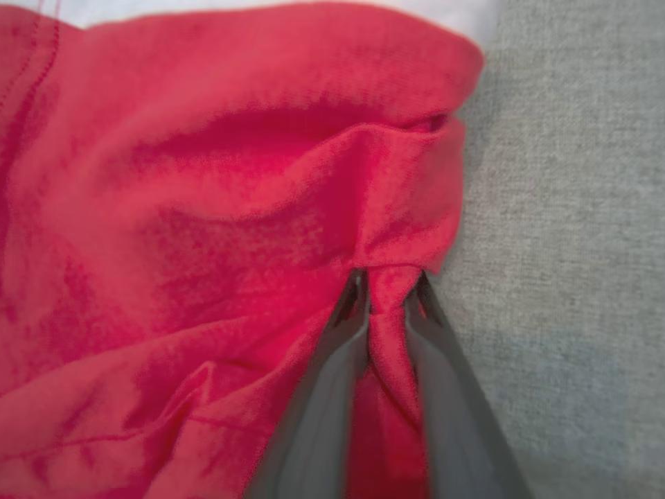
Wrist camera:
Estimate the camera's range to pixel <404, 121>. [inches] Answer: 3.4 in
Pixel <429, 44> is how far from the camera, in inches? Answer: 3.2 in
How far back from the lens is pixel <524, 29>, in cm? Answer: 9.6 cm
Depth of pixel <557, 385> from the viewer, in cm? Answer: 8.1 cm
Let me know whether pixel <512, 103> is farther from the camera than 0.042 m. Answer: Yes
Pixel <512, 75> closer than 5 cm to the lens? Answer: No
